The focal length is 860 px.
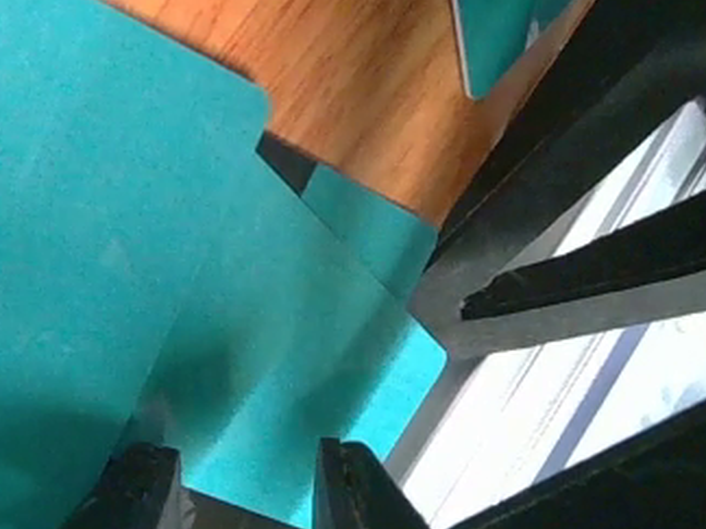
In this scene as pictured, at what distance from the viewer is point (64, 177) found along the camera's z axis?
0.235 ft

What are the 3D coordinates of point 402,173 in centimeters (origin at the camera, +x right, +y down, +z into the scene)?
(0.6, -1.2, 11.5)

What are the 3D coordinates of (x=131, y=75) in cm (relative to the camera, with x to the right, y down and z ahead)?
(-1.9, -1.7, 7.2)

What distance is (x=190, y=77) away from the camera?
0.255 ft

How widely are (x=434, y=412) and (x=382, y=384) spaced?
0.023 meters

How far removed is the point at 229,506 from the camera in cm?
11.7

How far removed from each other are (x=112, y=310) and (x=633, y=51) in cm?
7.2

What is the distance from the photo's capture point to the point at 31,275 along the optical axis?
2.90 inches

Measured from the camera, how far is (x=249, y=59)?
3.29 inches

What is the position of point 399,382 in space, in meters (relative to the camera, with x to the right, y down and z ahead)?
(0.007, 0.019, 0.141)

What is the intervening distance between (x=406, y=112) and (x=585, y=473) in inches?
1.85

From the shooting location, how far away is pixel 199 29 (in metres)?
0.077

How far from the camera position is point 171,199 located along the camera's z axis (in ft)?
0.273

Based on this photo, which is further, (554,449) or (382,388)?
(554,449)

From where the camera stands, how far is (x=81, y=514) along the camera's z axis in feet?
0.241

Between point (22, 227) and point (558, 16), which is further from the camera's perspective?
point (558, 16)

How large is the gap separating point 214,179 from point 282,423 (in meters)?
0.044

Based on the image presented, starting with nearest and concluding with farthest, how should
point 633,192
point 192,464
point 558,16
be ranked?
point 192,464 → point 558,16 → point 633,192

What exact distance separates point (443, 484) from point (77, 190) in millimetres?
115

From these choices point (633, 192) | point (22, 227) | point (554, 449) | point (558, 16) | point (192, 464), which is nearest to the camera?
point (22, 227)

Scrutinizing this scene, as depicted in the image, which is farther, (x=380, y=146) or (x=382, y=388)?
(x=382, y=388)

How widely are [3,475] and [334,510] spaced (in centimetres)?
3.2

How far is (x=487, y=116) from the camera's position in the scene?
12.6cm
